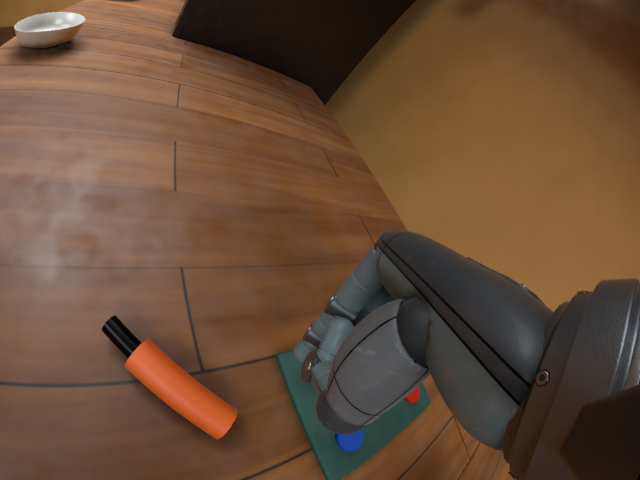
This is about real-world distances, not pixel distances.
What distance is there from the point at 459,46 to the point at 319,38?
0.447 m

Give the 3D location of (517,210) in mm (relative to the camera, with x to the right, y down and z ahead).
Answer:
(487, -73, 513)

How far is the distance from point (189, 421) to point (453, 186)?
0.740 meters

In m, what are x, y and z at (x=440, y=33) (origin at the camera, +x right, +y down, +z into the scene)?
(0.410, -0.702, 0.625)

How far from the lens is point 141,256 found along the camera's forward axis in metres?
0.184

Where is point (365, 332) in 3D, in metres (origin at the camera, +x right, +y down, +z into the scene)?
(0.016, 0.033, 0.088)

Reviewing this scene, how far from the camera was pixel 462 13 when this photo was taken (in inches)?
21.61

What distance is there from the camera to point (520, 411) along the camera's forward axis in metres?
0.038

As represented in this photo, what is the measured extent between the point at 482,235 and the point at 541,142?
0.296 meters

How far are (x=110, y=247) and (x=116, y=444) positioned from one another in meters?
0.152

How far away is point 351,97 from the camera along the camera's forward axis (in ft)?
3.059

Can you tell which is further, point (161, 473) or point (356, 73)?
point (356, 73)

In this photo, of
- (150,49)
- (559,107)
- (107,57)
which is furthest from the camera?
(559,107)

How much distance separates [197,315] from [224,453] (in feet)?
0.365

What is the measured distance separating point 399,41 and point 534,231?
0.803 m

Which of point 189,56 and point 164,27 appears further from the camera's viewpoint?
point 164,27

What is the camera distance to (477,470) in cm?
23.9

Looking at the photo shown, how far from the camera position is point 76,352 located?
11.1cm

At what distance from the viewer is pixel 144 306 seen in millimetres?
165

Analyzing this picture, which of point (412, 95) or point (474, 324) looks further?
point (412, 95)

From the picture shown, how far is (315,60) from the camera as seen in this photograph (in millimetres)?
703

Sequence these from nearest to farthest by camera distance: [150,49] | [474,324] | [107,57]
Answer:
1. [474,324]
2. [107,57]
3. [150,49]

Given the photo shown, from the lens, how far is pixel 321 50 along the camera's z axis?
2.217ft
